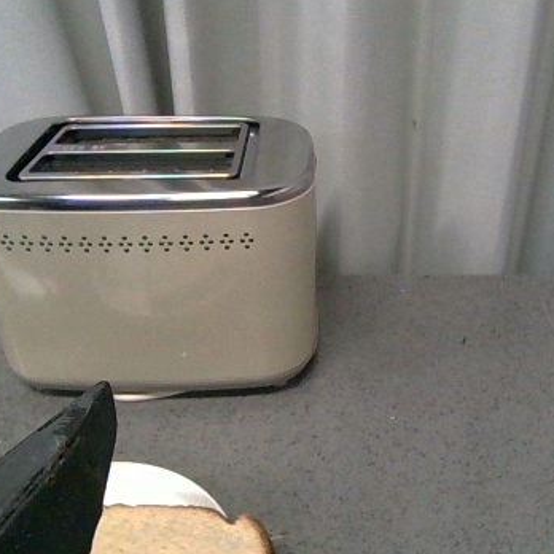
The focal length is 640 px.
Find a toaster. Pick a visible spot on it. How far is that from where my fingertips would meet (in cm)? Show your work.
Where the fingertips would meet: pixel (360, 400), depth ≈ 10.0 cm
Toaster: pixel (142, 245), depth ≈ 41.8 cm
Forward = object depth - fingertip depth = 41.8 - 10.0 = 31.8 cm
Right of the fingertips ≈ -11.9 cm
Down from the fingertips ≈ -3.0 cm
Total distance = sqrt(forward^2 + right^2 + down^2) = sqrt(31.8^2 + (-11.9)^2 + (-3.0)^2) = 34.1 cm
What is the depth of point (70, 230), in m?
0.412
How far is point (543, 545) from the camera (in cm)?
38.9
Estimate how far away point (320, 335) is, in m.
0.577
